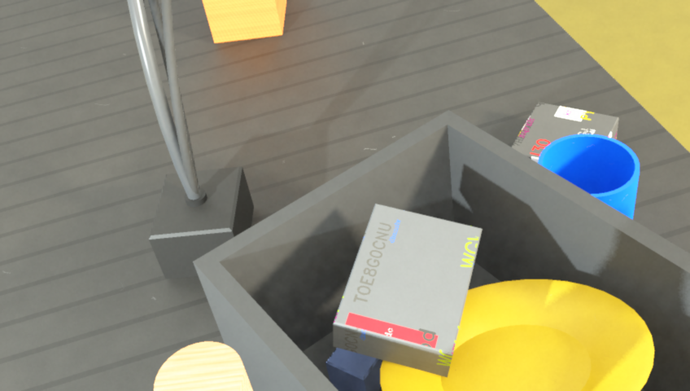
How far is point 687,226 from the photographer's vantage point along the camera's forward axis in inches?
23.20

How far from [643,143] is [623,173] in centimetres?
12.3

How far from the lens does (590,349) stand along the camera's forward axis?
16.61 inches

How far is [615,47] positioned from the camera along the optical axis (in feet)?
7.648

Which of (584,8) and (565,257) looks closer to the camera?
(565,257)

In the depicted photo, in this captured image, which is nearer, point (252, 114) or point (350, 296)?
point (350, 296)

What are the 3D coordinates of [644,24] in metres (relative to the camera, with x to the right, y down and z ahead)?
(0.905, -0.516, 2.399)

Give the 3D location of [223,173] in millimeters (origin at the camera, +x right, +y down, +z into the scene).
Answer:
(-97, -17, 635)

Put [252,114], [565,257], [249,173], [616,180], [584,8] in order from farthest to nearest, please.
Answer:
[584,8] > [252,114] > [249,173] > [616,180] > [565,257]

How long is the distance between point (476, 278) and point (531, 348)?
5.59 inches

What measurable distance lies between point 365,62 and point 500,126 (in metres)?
0.177

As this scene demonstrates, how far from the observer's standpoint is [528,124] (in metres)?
0.663

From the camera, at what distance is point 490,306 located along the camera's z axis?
471 millimetres

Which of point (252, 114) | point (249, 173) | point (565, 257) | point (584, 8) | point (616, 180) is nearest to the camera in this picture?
point (565, 257)

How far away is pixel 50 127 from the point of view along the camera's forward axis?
0.807 m

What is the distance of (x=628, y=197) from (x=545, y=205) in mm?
80

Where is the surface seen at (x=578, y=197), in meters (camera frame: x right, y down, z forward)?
(0.134, 0.001, 0.457)

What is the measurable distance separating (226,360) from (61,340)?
37.2 cm

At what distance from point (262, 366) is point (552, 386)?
0.519 feet

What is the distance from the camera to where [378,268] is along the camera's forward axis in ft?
1.462

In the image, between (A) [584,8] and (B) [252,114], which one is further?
(A) [584,8]

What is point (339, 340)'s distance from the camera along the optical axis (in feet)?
1.431

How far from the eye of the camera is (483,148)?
1.651 ft
